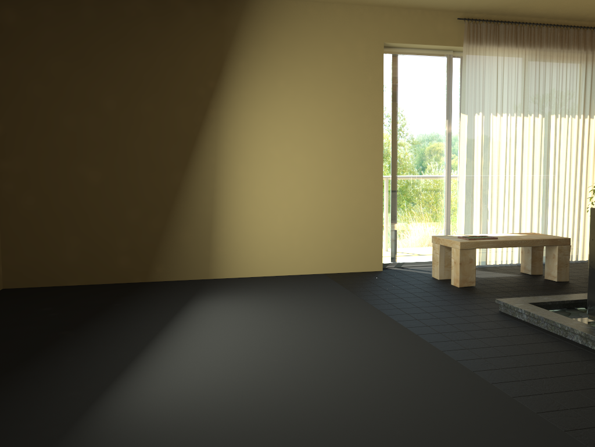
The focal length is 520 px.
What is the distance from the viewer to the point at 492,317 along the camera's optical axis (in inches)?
138

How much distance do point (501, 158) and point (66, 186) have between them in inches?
171

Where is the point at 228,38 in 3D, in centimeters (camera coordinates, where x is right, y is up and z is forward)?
(-65, 166, 484)

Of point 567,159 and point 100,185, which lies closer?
point 100,185

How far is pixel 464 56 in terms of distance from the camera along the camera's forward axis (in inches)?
210

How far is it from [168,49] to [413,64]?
252 centimetres

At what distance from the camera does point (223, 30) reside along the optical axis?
483 cm

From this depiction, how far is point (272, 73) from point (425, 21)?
66.8 inches

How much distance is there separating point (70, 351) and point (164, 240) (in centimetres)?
204

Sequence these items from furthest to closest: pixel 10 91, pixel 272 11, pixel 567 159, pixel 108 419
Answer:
1. pixel 567 159
2. pixel 272 11
3. pixel 10 91
4. pixel 108 419

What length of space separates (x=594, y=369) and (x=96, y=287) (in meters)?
3.84

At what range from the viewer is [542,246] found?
5041 mm

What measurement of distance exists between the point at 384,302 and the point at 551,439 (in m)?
2.10

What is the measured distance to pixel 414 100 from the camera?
5468mm

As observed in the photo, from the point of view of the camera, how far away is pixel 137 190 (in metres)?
4.75

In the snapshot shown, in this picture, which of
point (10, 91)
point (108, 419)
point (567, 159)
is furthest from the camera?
point (567, 159)

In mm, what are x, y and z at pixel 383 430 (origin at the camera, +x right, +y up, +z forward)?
(325, -808, 1943)

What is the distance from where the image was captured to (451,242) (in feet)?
15.1

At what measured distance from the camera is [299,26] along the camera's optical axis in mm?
4977

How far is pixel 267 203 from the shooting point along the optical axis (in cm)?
502

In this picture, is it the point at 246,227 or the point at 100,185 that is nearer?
the point at 100,185

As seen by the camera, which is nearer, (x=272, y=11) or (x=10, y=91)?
(x=10, y=91)

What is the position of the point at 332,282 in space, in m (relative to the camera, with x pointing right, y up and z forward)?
(0.32, -0.62, 4.75)
